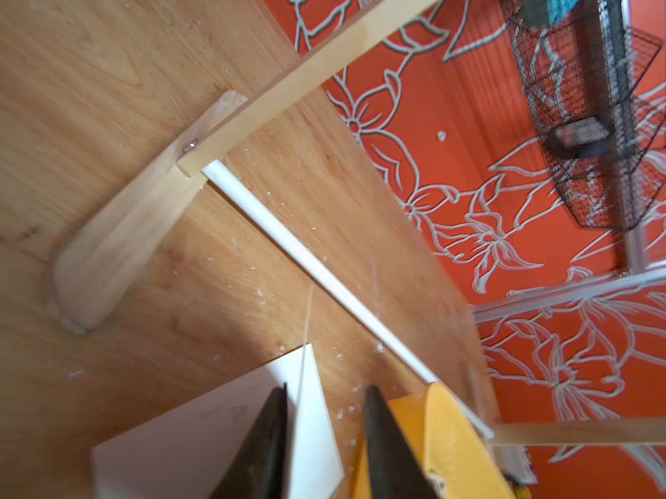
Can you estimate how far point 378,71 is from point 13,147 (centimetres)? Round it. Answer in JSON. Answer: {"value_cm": 49}
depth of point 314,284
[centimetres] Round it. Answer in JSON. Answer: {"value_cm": 27}
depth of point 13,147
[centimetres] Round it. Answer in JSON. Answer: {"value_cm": 12}
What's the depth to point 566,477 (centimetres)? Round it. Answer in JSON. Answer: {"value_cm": 63}
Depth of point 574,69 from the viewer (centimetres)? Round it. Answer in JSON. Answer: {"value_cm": 46}
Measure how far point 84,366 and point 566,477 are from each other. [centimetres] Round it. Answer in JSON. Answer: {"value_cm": 89}
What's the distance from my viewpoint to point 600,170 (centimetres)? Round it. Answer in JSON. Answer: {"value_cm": 56}
